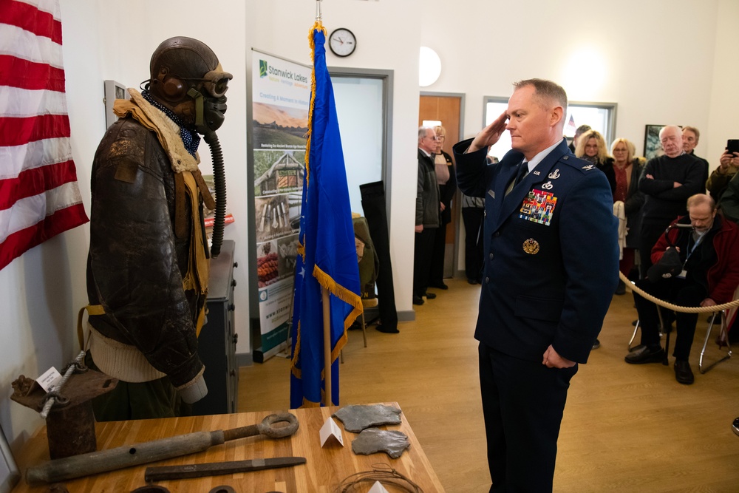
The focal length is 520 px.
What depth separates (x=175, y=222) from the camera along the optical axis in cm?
141

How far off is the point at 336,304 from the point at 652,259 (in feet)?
9.32

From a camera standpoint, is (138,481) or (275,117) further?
(275,117)

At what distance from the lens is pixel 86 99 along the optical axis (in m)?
2.04

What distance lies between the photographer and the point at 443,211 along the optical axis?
602 cm

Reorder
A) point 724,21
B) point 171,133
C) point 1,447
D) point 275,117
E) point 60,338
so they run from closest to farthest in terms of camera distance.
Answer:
point 1,447 → point 171,133 → point 60,338 → point 275,117 → point 724,21

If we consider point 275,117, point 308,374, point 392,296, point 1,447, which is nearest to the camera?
point 1,447

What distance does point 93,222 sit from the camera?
126 cm

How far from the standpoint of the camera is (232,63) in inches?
141

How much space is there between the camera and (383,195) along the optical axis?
4.52 m

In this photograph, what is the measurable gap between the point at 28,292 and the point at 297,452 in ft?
2.76

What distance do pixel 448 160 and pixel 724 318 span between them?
319 centimetres

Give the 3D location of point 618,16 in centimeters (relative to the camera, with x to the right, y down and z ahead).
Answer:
(323, -298, 677)

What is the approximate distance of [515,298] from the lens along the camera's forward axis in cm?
186

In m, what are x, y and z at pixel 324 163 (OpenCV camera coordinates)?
(-0.21, -0.39, 2.45)

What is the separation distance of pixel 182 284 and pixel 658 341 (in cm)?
399

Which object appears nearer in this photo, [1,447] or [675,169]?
[1,447]

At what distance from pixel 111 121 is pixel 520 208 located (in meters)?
1.84

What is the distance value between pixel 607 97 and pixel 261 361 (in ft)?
18.8

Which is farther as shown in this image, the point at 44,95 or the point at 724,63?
the point at 724,63

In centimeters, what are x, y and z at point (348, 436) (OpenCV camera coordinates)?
(-6, 51, 140)

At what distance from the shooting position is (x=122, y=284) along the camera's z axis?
1240 millimetres

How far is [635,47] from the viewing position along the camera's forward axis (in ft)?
22.6
